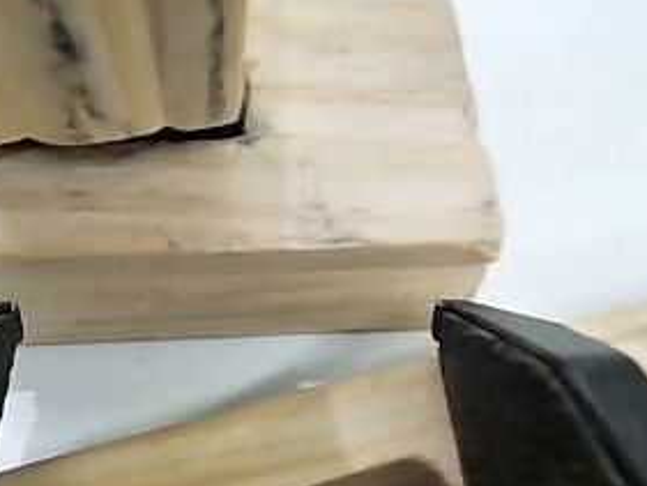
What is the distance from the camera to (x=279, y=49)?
11.1 centimetres

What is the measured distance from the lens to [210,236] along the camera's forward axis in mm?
95

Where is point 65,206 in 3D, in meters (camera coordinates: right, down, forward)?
(-0.036, -0.005, 0.093)

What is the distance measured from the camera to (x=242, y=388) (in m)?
0.12

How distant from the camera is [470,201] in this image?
0.10 m

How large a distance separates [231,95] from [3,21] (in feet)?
0.10

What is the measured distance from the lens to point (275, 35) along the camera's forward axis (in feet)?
0.37

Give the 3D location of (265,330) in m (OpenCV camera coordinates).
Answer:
(-0.010, 0.015, 0.119)

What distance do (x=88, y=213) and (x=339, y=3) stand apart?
0.176 ft

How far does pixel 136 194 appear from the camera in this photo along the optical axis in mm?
95

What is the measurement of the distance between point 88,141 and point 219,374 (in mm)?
46

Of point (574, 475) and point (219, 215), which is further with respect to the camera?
point (219, 215)

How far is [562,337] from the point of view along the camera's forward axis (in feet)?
0.26

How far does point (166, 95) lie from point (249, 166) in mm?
16

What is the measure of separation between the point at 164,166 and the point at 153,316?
26 mm

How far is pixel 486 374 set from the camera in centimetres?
8.4

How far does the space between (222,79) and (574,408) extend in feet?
0.19

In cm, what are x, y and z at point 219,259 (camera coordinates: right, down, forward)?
(-1.5, 0.2, 9.6)

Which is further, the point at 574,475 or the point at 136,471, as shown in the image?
the point at 136,471

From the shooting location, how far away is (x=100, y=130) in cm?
9.2
